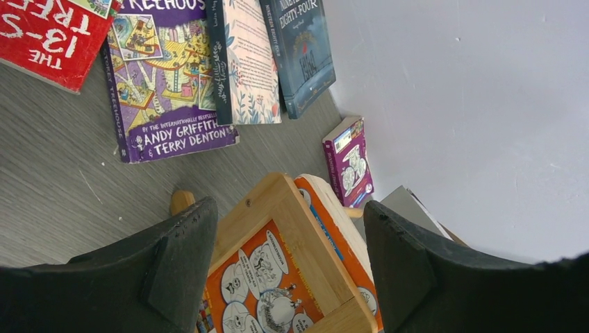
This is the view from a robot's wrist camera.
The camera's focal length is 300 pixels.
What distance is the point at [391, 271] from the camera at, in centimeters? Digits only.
10.5
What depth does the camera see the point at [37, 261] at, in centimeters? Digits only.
24.2
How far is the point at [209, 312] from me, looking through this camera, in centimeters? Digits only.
29.5
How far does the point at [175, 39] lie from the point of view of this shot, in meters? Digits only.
0.301
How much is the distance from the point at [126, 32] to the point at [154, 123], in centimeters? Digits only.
8.3
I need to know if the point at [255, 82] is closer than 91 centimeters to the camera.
yep
